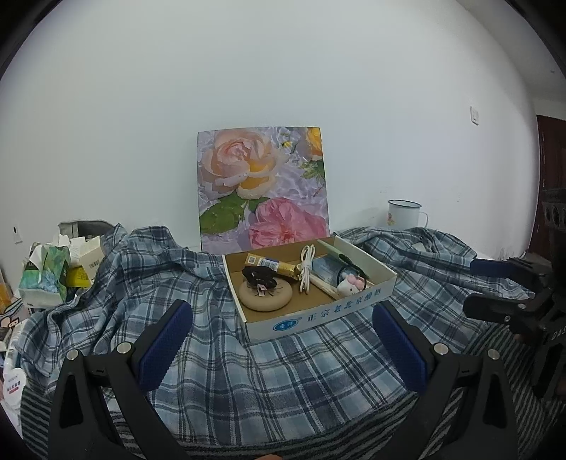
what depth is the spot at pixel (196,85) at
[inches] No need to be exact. 17 inches, roughly.
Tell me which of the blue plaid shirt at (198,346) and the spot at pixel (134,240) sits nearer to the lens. The blue plaid shirt at (198,346), I think.
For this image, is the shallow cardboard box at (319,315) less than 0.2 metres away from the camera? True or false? false
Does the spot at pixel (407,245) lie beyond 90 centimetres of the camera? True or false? false
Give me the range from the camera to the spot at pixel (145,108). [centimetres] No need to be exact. 41 centimetres, roughly.
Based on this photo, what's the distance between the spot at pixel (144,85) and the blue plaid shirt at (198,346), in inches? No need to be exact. That's roughly 25 inches.
